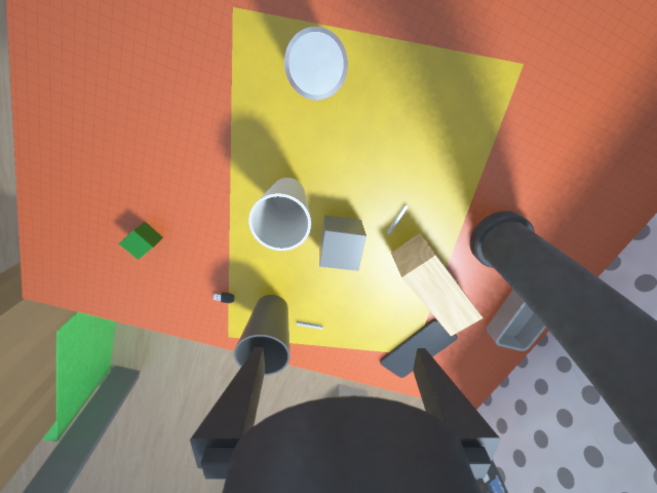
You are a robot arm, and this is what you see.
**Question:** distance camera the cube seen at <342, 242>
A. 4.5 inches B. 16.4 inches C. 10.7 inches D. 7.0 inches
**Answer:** B. 16.4 inches

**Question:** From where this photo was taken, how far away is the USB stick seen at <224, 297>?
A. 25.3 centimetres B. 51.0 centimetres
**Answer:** B. 51.0 centimetres

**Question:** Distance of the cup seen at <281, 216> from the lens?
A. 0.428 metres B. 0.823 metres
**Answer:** A. 0.428 metres

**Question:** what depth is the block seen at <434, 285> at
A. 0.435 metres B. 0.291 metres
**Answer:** A. 0.435 metres

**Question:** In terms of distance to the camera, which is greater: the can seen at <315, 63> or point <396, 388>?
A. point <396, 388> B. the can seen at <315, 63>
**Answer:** A. point <396, 388>

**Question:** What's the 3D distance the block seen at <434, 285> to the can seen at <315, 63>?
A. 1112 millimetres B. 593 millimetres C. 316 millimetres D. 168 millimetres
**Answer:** C. 316 millimetres

